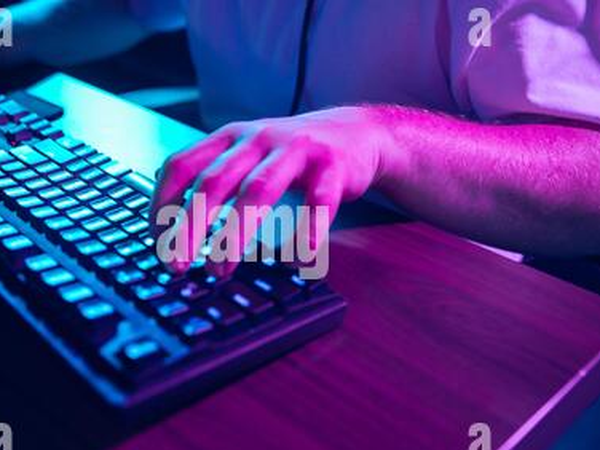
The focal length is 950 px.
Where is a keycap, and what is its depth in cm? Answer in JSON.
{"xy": [141, 355], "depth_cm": 33.2}
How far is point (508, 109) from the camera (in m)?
0.48
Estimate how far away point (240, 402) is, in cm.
34.9
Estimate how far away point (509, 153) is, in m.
0.45
